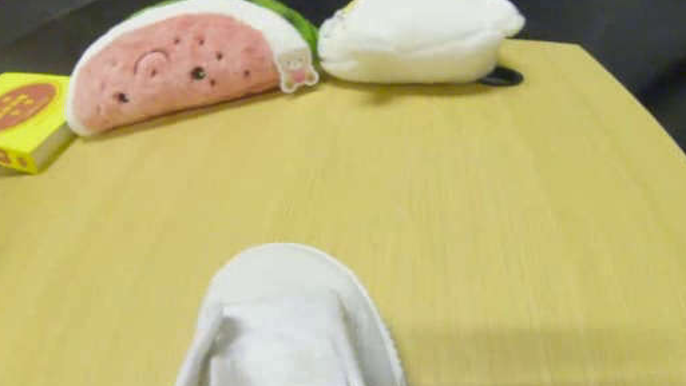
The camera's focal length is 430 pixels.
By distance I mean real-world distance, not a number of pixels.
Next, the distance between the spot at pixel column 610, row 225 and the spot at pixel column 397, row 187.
141 millimetres.
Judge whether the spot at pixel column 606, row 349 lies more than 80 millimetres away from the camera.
Yes.
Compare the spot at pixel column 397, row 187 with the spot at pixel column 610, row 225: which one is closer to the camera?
The spot at pixel column 610, row 225.
